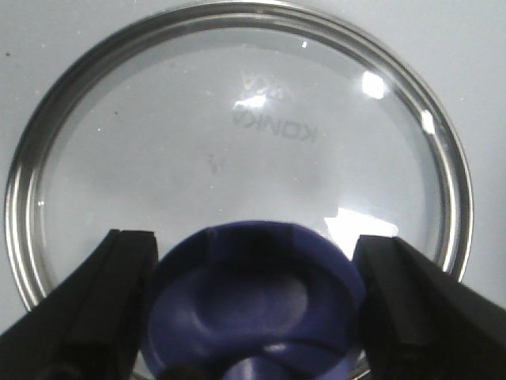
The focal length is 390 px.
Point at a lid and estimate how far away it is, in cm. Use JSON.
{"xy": [215, 112], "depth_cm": 14.7}
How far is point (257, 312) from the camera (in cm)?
10.0
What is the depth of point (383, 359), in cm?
8.2
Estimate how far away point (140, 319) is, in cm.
9.1
